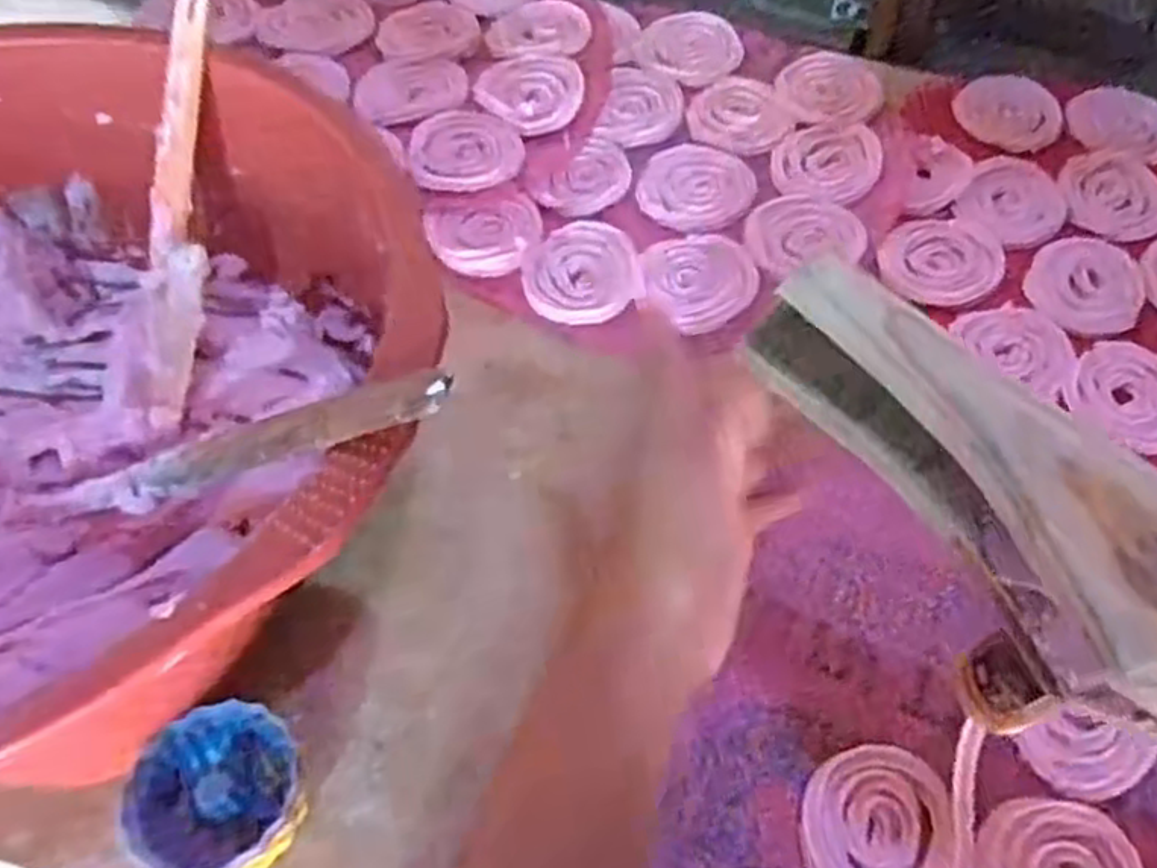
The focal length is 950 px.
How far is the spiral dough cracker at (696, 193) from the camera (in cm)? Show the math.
Edge pixels: (635, 188), (758, 188)
Physical size ≈ 8.3 cm
Size in the image = 758 − 635 = 123 px
Distance from the camera = focal length × physical size / size in the image = 950 × 8.3 / 123 = 64.1 cm
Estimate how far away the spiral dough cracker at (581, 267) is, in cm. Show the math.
Edge pixels: (520, 274), (640, 274)
Physical size ≈ 7.4 cm
Size in the image = 640 − 520 = 120 px
Distance from the camera = focal length × physical size / size in the image = 950 × 7.4 / 120 = 58.6 cm
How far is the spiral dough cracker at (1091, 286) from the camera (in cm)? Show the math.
Edge pixels: (1021, 286), (1143, 286)
Physical size ≈ 7.7 cm
Size in the image = 1143 − 1021 = 122 px
Distance from the camera = focal length × physical size / size in the image = 950 × 7.7 / 122 = 60.0 cm
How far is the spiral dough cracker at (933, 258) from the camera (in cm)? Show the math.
Edge pixels: (876, 263), (1005, 263)
Physical size ≈ 8.2 cm
Size in the image = 1005 − 876 = 129 px
Distance from the camera = focal length × physical size / size in the image = 950 × 8.2 / 129 = 60.4 cm
